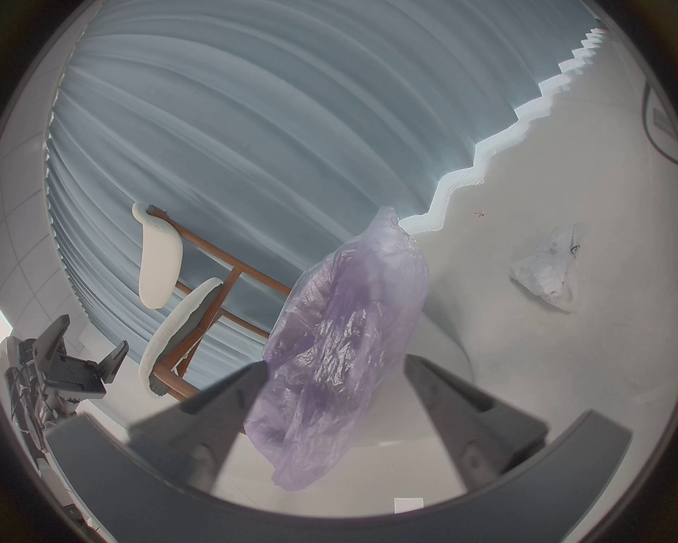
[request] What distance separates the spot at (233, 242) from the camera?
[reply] It's roughly 0.614 m from the lens.
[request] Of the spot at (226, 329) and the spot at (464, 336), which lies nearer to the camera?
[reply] That would be the spot at (464, 336).
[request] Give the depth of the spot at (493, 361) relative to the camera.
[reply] Somewhere near 0.195 m.
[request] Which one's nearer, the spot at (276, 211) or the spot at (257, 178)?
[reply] The nearer one is the spot at (257, 178).
